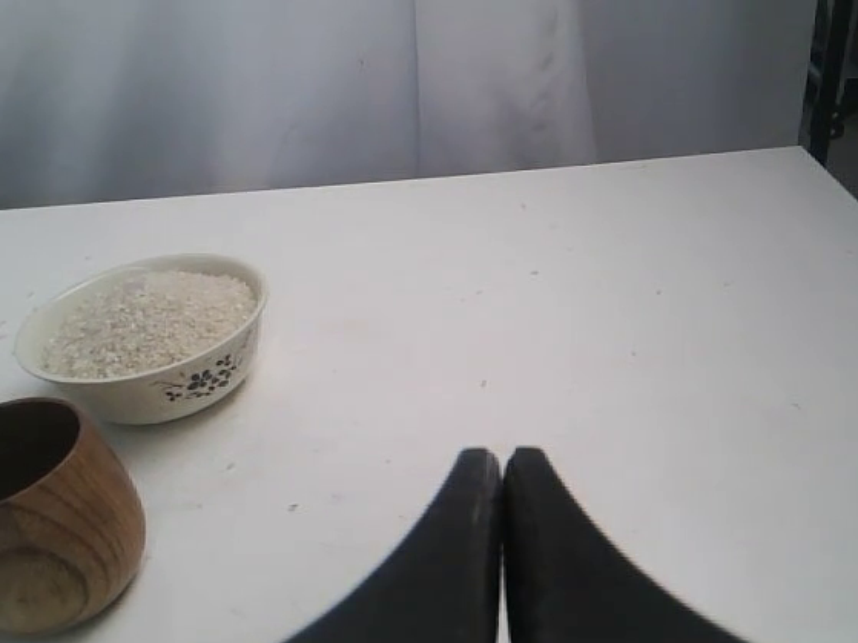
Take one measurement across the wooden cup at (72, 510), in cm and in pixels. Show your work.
True span: about 8.5 cm
Edge pixels: (72, 407), (72, 626)
Span in the image = 626 - 407 = 219 px
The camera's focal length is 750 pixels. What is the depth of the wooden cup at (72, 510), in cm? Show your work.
Depth = focal length * true span / span in the image = 750 * 8.5 / 219 = 29.1 cm
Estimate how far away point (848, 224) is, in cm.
55.7
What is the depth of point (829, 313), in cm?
46.4
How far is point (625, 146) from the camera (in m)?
0.841
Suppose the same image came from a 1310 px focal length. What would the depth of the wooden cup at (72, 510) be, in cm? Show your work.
Depth = focal length * true span / span in the image = 1310 * 8.5 / 219 = 50.8 cm
